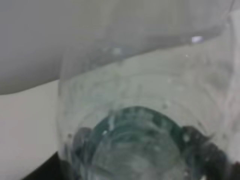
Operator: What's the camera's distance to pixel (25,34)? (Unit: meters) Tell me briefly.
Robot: I'd say 0.206 m.
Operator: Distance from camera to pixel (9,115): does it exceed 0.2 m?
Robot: No
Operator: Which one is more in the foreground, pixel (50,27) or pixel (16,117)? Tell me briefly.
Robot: Pixel (16,117) is closer to the camera.
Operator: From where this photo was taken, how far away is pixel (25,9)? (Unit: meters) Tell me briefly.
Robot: Approximately 0.193 m.
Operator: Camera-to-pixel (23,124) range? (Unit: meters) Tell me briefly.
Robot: I'd estimate 0.143 m.
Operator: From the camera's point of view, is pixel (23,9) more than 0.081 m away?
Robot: Yes
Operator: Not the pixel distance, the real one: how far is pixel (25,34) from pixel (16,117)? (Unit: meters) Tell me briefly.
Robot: It's about 0.090 m.
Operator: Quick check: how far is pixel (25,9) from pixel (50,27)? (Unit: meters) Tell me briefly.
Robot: My estimate is 0.026 m.
